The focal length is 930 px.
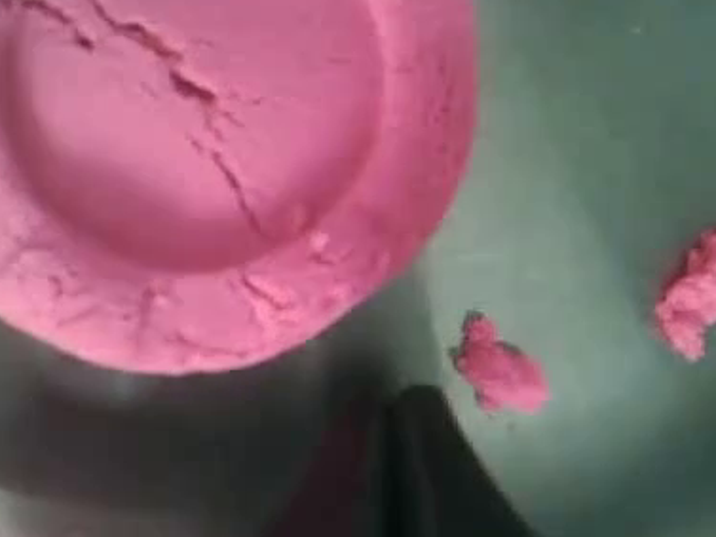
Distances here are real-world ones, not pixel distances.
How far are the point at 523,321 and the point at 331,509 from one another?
0.048 metres

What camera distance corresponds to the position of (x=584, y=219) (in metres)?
0.125

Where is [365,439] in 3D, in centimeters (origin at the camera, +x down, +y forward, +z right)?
(1.8, 10.1, 0.1)

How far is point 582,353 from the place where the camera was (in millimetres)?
128

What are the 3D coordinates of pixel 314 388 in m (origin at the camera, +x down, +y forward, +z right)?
(0.015, 0.122, -0.006)

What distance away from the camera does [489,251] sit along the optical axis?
0.123 m

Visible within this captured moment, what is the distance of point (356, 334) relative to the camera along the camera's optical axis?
0.121 m

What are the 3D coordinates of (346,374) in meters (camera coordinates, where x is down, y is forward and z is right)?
(0.014, 0.122, -0.001)

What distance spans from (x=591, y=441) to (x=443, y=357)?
0.078ft

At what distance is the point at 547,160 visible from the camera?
0.123m

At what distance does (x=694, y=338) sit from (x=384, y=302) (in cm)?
4.4

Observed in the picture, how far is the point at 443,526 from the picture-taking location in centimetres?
8.4

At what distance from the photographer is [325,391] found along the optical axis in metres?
0.122

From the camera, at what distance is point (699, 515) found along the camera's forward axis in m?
0.127

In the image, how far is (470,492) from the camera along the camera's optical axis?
0.295 ft
